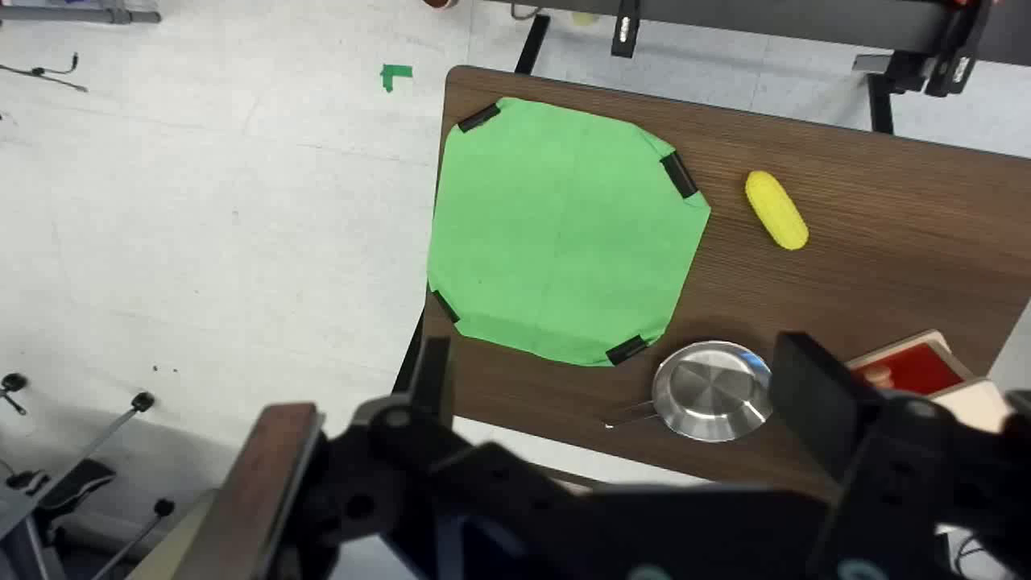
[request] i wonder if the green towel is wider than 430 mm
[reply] no
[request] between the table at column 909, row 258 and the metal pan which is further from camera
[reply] metal pan
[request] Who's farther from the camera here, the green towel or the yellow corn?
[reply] green towel
